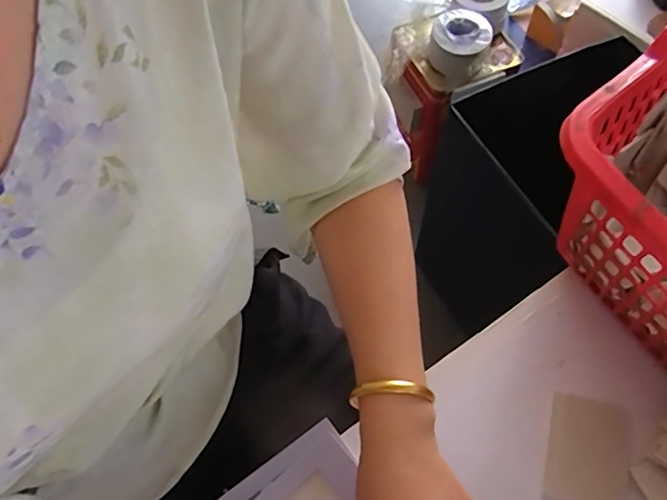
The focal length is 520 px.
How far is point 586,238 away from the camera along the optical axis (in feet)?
1.451

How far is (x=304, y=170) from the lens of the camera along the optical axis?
362 millimetres

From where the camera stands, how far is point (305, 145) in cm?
34.5

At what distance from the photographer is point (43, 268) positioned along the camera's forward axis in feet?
0.693

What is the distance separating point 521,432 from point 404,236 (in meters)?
0.204

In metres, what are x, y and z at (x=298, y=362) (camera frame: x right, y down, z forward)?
(-0.033, 0.107, 0.492)

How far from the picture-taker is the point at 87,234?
22.0cm

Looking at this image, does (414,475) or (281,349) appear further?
(281,349)

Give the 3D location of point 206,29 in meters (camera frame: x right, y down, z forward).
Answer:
(-0.054, -0.093, 0.226)

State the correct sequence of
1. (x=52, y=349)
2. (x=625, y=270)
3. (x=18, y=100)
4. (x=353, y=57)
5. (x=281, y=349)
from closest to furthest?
(x=18, y=100) < (x=52, y=349) < (x=353, y=57) < (x=625, y=270) < (x=281, y=349)

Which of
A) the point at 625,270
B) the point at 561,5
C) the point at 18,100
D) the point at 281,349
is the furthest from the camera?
the point at 561,5

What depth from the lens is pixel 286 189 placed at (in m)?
0.402

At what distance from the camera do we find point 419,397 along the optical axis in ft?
1.163

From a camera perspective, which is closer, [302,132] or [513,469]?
[302,132]

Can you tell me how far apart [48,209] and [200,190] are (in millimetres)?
70

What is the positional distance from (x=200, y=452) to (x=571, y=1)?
1.513 meters

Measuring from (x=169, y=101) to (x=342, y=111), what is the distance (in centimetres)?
13.8

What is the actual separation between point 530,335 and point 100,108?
1.348 ft

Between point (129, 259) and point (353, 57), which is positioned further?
point (353, 57)

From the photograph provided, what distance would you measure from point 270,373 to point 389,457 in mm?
161

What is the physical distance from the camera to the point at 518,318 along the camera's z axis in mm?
493

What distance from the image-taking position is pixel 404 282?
375 millimetres

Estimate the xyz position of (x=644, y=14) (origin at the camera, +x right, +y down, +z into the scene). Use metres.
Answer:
(0.685, -0.518, 1.163)
